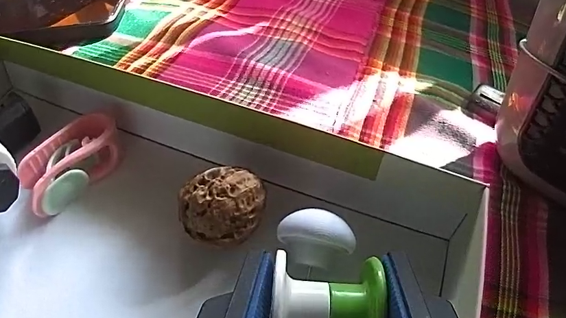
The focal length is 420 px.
After rotating the photo 90 degrees counterclockwise, is the white knob higher or lower than the walnut? Answer in JSON. Answer: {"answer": "higher"}
If this photo were rotated 90 degrees clockwise, would the white knob end up above or below the black block seen at 10,116? Answer in JSON. Answer: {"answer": "below"}
Suppose the camera were aimed squarely at the white-and-green spool. Which way, right or left, should it pan to center the black phone? Answer in JSON. Answer: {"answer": "left"}
With only the camera's flash lighting them and equally reflective surfaces, which should I tell someone will look dimmer, the walnut or the black phone? Answer in JSON. Answer: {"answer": "the black phone"}
If the image is revealed gradually from the bottom up, which of the black phone or the black block seen at 10,116 appears last? Answer in JSON. Answer: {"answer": "the black phone"}
If the black phone were mistakenly moved to exactly where the walnut is, would it shift to the right or left? Answer in JSON. Answer: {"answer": "right"}
